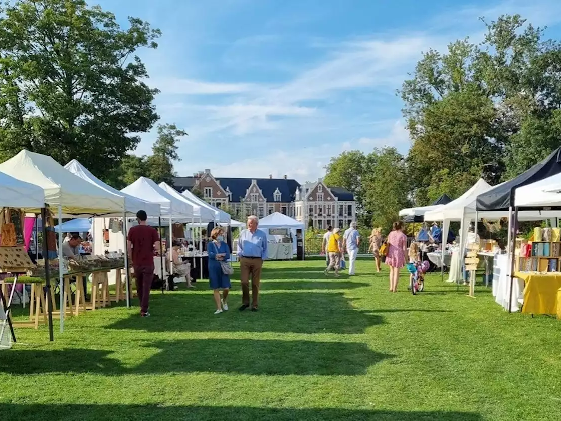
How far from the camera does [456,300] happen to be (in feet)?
38.9

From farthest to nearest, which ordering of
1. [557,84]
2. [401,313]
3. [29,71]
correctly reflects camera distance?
[557,84]
[29,71]
[401,313]

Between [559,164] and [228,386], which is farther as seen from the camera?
[559,164]

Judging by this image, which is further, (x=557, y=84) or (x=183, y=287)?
(x=557, y=84)

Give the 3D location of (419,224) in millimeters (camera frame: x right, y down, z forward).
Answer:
(7508, 758, 33116)

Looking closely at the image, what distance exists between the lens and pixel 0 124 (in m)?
28.1

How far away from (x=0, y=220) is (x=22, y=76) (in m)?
17.9

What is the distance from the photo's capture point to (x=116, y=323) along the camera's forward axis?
921 centimetres

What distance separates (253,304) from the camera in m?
10.3

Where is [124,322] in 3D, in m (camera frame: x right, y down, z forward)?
(-2.39, 1.71, 9.29)

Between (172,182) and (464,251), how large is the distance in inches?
2013

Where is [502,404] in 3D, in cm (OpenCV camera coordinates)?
(176, 154, 489)

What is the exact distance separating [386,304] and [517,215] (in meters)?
2.75

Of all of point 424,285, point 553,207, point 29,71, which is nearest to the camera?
point 553,207

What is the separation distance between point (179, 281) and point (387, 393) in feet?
36.6

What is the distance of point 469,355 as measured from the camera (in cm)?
672

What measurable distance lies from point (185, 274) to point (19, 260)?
23.8 ft

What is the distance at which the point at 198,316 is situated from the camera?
9.74m

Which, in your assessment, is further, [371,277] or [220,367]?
[371,277]

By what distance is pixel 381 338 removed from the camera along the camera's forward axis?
771cm

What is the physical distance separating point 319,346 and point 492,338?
7.34 ft

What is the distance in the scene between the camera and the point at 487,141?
4353 centimetres

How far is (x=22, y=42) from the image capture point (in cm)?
2757
